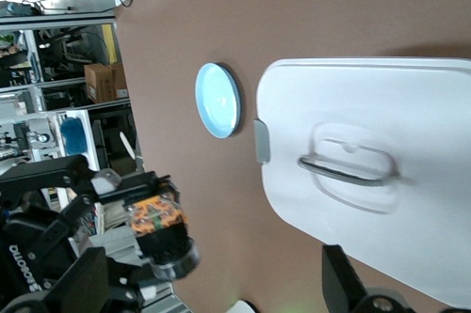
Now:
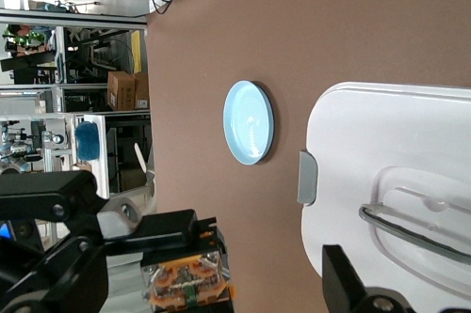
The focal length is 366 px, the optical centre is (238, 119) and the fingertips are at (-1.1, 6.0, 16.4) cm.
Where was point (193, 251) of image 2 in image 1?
[154, 194]
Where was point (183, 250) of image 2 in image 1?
[148, 195]
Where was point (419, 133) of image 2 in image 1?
[333, 95]
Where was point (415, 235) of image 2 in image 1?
[335, 172]
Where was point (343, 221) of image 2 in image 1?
[292, 172]
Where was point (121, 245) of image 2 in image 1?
[110, 197]
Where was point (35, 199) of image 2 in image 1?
[50, 175]
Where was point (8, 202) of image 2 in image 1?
[33, 179]
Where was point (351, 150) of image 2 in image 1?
[291, 114]
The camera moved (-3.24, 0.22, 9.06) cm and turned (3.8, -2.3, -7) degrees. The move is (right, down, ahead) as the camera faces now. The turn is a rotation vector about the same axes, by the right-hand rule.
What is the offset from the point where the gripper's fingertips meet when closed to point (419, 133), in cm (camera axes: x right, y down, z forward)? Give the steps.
In image 1: (333, 95)
Lens distortion: small
With the camera's turn undone = (333, 95) rotated by (-3.8, 2.3, 7) degrees = (349, 132)
Disparity in x = 349 − 419 = -70 px
Pixels from centre = 349 − 238 = 111 px
Depth = (focal length × move right − pixels from centre × move ahead) / disparity = (366 × (-3.24) − 111 × 9.06) / (-70) = (-1185.84 − 1005.66) / (-70) = -2191.5 / (-70) = 31.3 cm
Right of the camera ≈ 15.7 cm
Down from the camera ≈ 1.2 cm
Offset = (right, down, depth) − fingertips = (15.7, 1.2, 31.3) − (-1.1, 6.0, 16.4) = (16.8, -4.8, 14.9) cm
If I closed now, would that point be between the fingertips? no
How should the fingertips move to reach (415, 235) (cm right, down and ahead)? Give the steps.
In image 1: (335, 172)
Lens distortion: small
With the camera's turn undone = (335, 172) rotated by (-3.8, 2.3, 7) degrees = (343, 210)
Disparity in x = 343 − 415 = -72 px
Pixels from centre = 343 − 238 = 105 px
Depth = (focal length × move right − pixels from centre × move ahead) / disparity = (366 × (-3.24) − 105 × 9.06) / (-72) = (-1185.84 − 951.3) / (-72) = -2137.14 / (-72) = 29.7 cm
Right of the camera ≈ 14.5 cm
Down from the camera ≈ 9.5 cm
Offset = (right, down, depth) − fingertips = (14.5, 9.5, 29.7) − (-1.1, 6.0, 16.4) = (15.6, 3.5, 13.3) cm
If I closed now, would that point be between the fingertips? no
